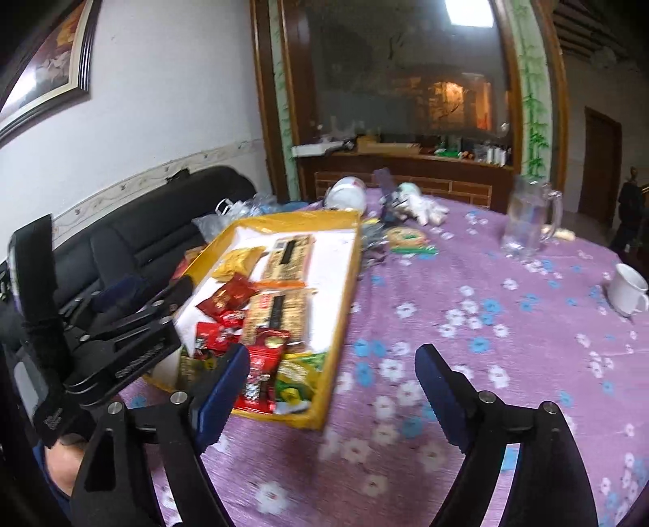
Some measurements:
Question: Q: distance between the purple table seen at (487, 324) and the spot at pixel (293, 273)? Answer in a sentence.
Answer: Measured point to point, the purple table seen at (487, 324) and the spot at pixel (293, 273) are 24.6 cm apart.

Question: How far does the camera sit from the purple table seen at (487, 324)? Answer in a sentence.
Answer: From the lens, the purple table seen at (487, 324) is about 25.1 cm away.

Question: How far away from the viewer does the spot at pixel (319, 450) sit? Answer in a sentence.
Answer: The estimated depth of the spot at pixel (319, 450) from the camera is 15.8 cm.

